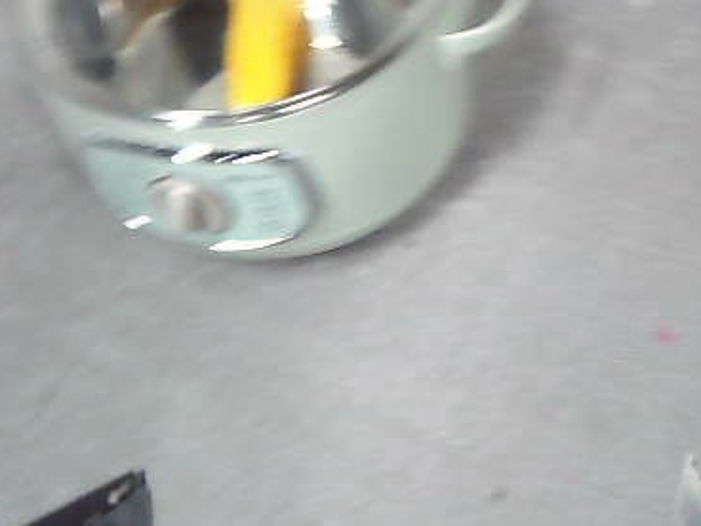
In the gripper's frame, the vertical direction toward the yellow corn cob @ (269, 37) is up.
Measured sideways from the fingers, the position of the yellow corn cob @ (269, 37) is 0.092 meters left.
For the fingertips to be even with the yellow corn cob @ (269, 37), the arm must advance 0.408 meters.
